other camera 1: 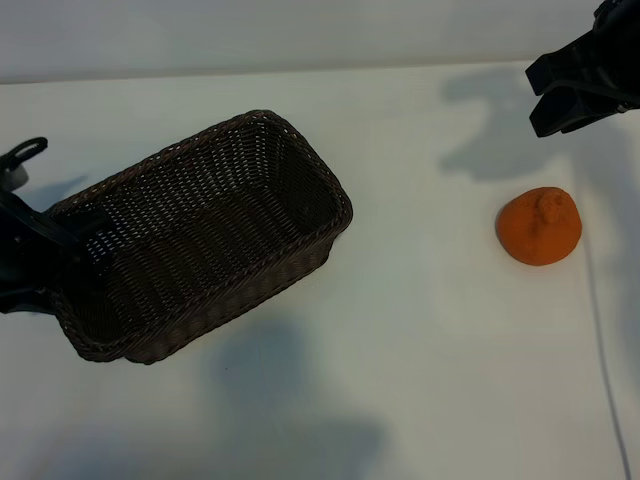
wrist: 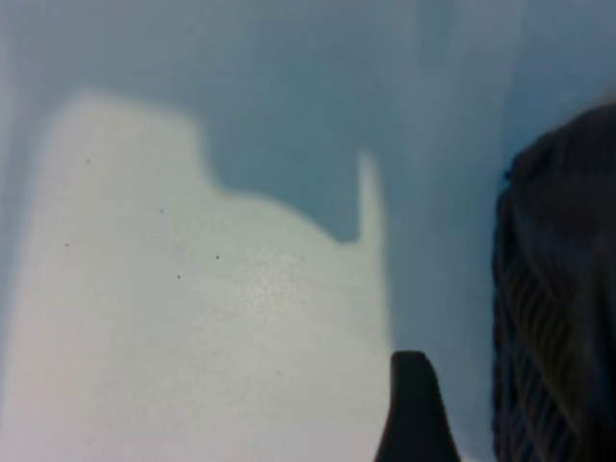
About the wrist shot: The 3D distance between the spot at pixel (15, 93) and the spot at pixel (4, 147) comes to 10 mm.
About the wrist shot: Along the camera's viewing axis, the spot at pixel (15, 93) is 86 mm out.
